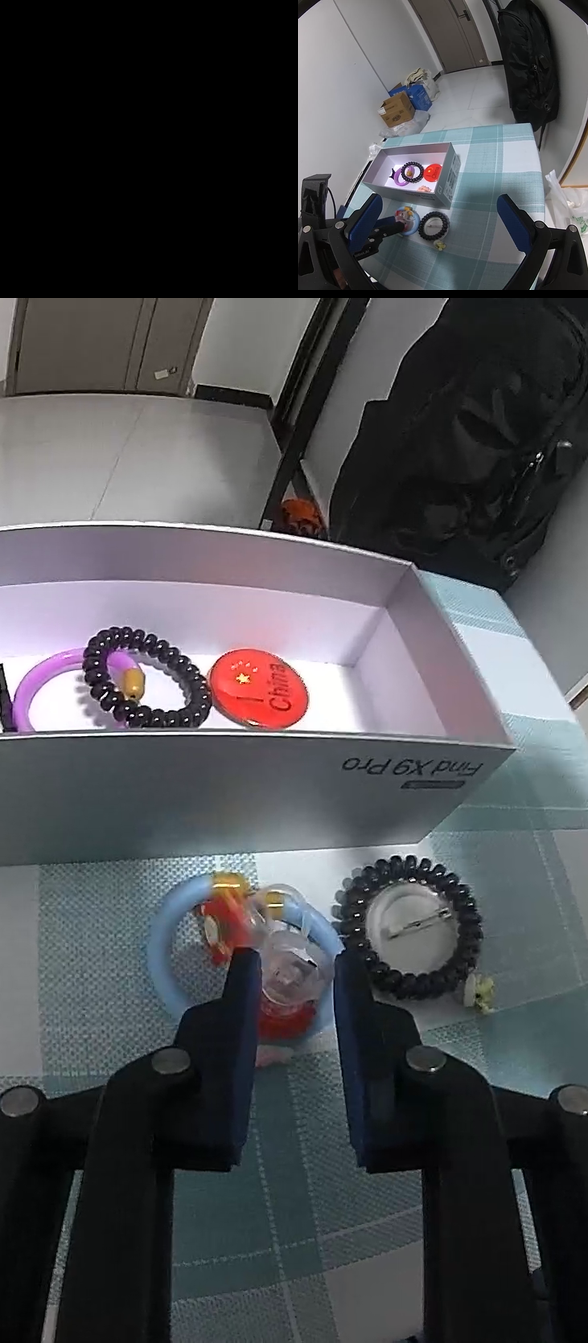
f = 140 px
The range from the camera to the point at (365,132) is 106 cm.
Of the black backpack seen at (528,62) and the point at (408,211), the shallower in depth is the point at (408,211).
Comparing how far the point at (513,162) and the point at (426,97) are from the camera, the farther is the point at (426,97).
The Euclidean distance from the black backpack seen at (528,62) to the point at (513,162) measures 27 cm.
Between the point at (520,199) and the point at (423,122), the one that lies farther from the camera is the point at (423,122).
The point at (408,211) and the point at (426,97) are 136 cm apart.
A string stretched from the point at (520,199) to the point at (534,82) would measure 31 cm.
